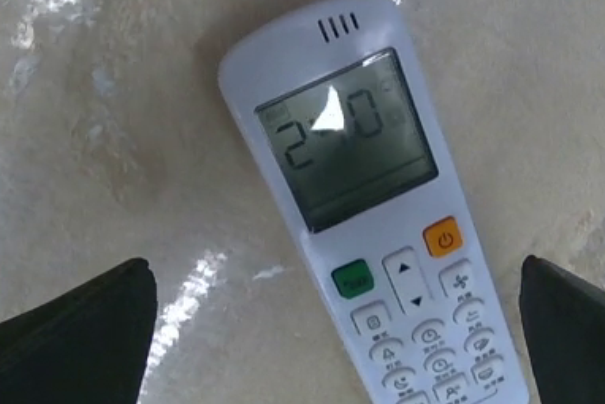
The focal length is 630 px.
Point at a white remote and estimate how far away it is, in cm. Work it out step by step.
Pixel: (371, 221)
Opposite edges: (306, 263), (465, 195)
Apparent size = √((465 - 306)² + (263 - 195)²) = 173 px
Physical size ≈ 4.5 cm
Depth = focal length · physical size / apparent size = 630 · 4.5 / 173 = 16.4 cm
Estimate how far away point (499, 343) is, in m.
0.19
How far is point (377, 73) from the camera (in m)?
0.15
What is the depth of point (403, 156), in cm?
15.7
